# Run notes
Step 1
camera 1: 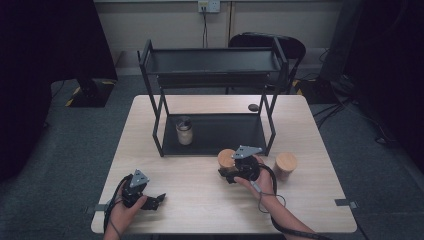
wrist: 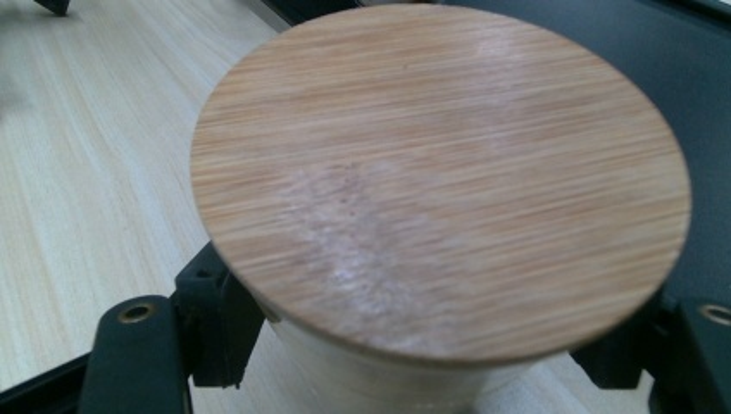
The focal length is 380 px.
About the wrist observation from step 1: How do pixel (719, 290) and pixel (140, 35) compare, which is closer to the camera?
Pixel (719, 290)
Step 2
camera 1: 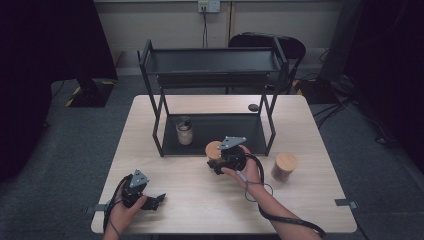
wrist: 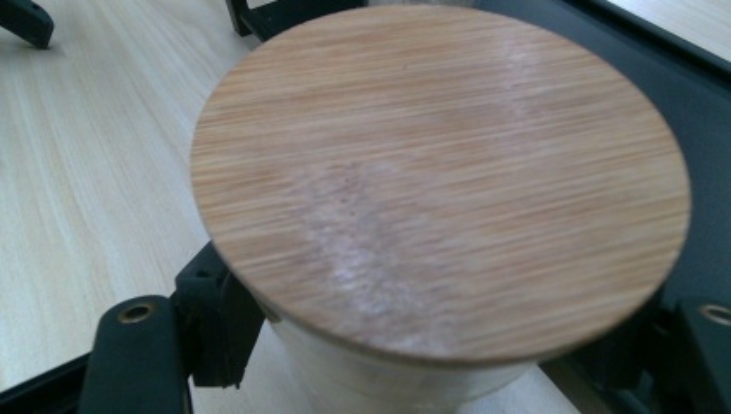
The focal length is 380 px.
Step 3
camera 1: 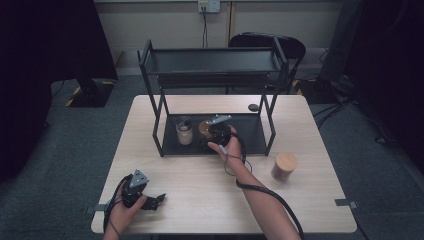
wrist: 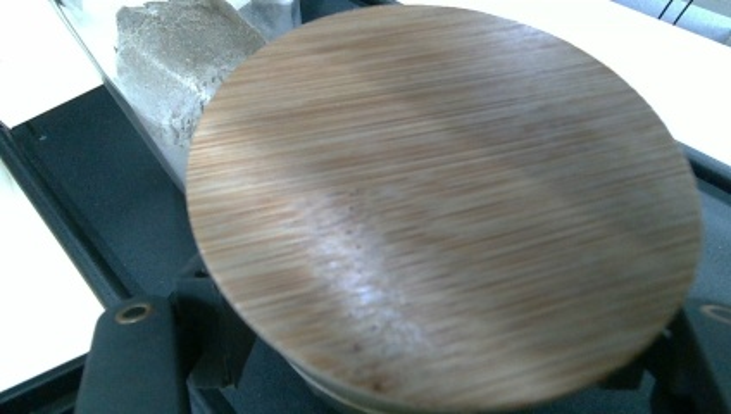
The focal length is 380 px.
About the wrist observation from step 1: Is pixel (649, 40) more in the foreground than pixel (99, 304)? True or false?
False
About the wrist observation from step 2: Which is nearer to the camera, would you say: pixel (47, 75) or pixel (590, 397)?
Pixel (590, 397)
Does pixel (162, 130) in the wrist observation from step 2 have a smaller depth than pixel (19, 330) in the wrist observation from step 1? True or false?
False
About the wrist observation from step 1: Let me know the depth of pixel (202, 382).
7 centimeters
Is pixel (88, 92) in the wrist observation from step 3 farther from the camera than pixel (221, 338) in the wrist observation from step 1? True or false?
True
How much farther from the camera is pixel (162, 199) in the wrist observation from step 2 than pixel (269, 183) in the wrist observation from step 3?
12 centimeters
